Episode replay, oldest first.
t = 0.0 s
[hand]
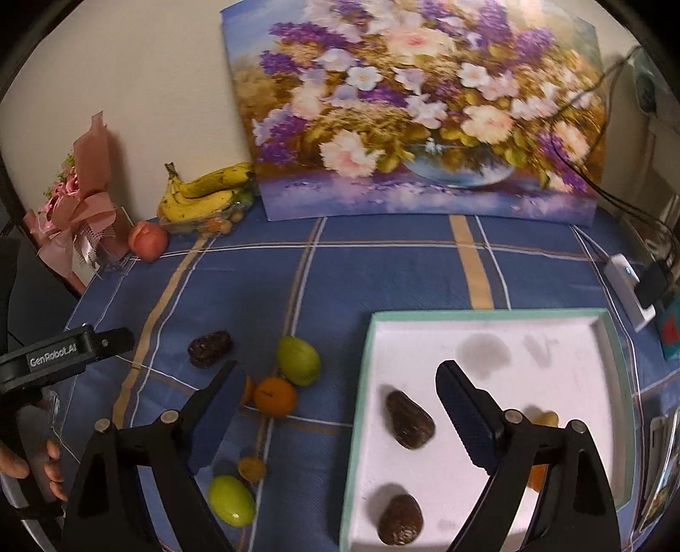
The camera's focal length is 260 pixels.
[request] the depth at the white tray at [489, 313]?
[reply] roughly 218 mm
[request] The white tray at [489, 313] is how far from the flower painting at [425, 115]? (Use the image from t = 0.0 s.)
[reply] roughly 257 mm
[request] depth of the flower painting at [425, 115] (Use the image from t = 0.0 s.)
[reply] roughly 269 mm
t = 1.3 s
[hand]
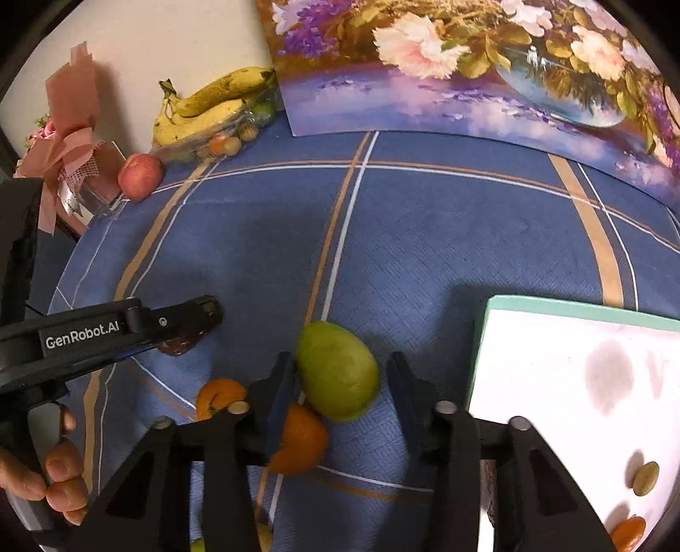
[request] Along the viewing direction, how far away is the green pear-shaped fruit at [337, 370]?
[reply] roughly 108 mm
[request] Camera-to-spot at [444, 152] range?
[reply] roughly 198 mm
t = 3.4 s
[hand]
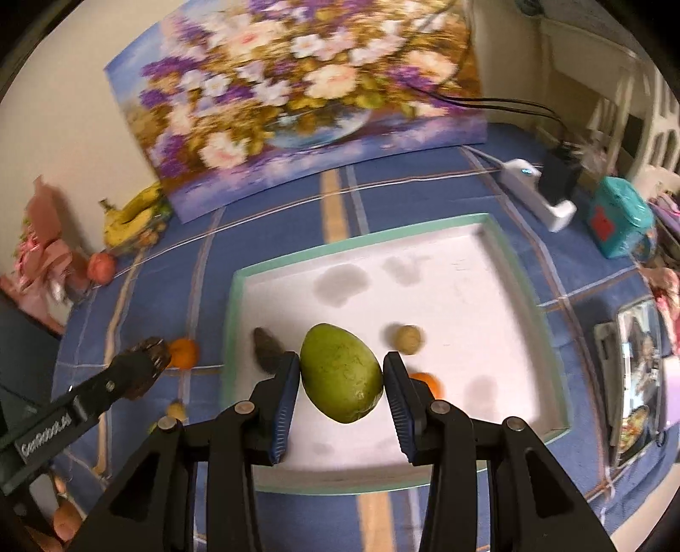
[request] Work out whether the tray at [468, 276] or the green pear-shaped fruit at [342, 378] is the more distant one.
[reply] the tray
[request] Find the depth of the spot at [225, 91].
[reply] roughly 277 mm
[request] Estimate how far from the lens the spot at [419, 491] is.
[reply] roughly 156 mm
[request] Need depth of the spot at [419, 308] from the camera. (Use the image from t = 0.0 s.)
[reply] roughly 261 mm
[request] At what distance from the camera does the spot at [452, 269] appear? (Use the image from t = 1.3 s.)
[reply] roughly 146 mm
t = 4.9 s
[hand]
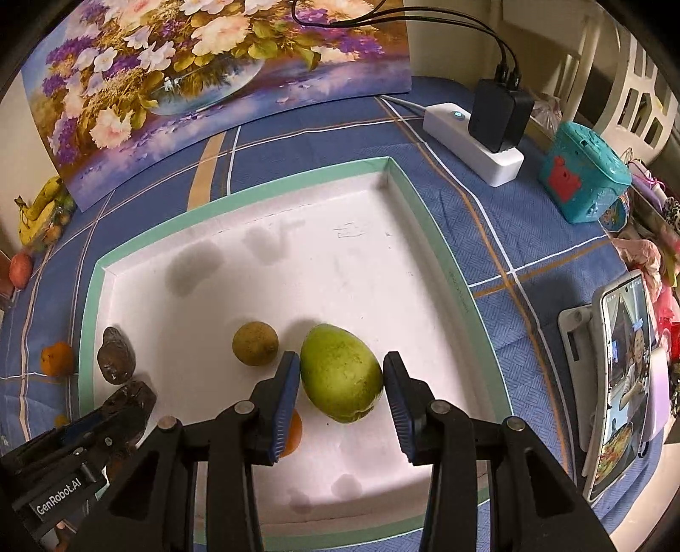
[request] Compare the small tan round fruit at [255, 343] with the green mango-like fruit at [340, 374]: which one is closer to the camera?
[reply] the green mango-like fruit
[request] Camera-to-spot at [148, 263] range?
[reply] roughly 193 mm
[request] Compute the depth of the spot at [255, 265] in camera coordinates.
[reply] roughly 179 mm
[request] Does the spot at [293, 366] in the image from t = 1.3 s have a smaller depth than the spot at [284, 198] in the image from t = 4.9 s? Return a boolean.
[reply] true
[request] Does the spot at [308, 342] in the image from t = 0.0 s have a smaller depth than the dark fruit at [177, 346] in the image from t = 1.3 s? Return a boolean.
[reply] false
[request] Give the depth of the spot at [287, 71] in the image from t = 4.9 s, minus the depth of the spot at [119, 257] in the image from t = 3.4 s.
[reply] -230 mm
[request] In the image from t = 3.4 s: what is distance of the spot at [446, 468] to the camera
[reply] roughly 48 mm
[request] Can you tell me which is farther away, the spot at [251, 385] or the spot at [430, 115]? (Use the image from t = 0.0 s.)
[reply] the spot at [430, 115]
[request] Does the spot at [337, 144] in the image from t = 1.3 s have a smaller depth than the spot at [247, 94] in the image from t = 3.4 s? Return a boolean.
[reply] true
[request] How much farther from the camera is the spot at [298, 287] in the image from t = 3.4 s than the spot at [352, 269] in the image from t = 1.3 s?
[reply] 120 mm
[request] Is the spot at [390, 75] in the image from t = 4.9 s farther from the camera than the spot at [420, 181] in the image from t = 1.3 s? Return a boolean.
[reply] true
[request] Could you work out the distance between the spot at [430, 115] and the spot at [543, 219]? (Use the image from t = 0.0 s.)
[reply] roughly 244 mm
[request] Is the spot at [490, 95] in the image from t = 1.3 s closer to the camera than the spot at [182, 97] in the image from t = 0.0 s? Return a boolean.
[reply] true
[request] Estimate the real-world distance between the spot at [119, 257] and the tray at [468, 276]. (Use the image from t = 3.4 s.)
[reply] roughly 709 mm
